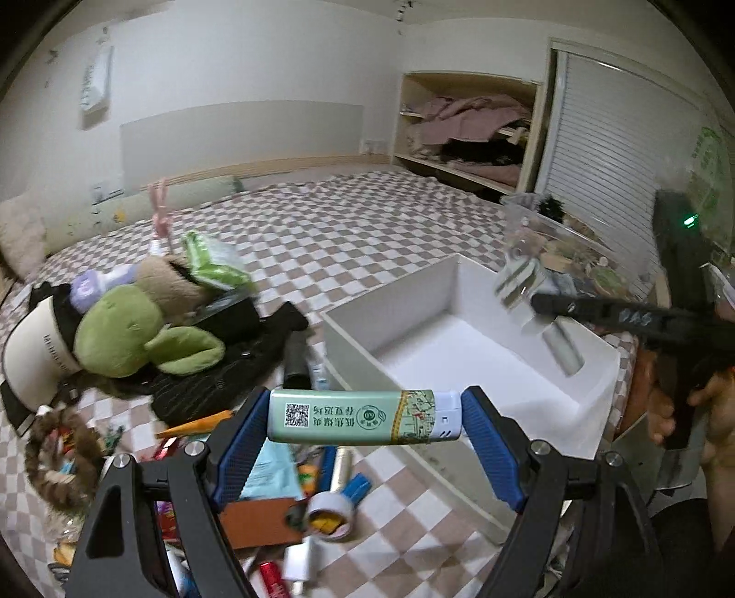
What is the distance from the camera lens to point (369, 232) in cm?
75.5

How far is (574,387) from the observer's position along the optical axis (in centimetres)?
33.5

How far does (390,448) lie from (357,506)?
0.266 ft

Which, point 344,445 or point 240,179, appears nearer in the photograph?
point 344,445

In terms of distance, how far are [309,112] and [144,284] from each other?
112.1cm

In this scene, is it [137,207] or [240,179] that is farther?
[240,179]

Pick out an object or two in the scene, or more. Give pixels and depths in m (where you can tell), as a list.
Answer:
- white open container (459,349): 0.426 m
- clear bin (565,239)
- white cap (41,354)
- pale green tube (340,416): 0.104 m
- green plush (137,335): 0.293 m

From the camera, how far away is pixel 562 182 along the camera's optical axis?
796mm

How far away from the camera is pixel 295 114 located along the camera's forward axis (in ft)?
3.30

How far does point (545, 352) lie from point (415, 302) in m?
0.22

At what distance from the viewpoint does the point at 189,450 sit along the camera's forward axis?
0.221 ft

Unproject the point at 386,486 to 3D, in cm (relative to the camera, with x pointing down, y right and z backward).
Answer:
(18.3, 2.4, -26.6)

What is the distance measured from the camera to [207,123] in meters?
0.81

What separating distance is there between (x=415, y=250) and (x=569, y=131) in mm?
820

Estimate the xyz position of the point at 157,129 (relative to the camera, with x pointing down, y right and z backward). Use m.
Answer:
(-0.728, -0.808, -0.694)

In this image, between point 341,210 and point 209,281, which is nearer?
point 209,281

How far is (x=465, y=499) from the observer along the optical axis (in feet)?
0.70

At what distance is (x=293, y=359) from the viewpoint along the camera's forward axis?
0.35m
